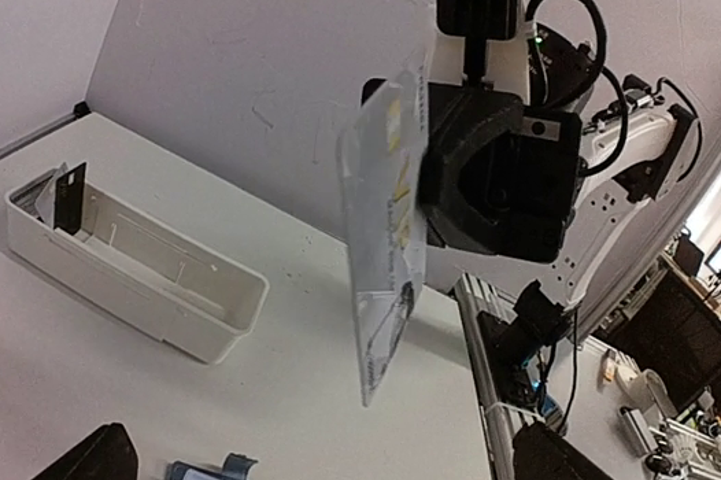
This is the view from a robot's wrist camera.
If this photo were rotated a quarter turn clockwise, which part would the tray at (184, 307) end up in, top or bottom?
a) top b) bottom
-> a
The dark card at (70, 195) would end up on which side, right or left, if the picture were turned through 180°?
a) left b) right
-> b
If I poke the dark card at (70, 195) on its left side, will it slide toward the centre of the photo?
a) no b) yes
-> b
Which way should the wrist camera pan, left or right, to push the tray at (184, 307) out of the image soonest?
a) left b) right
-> b
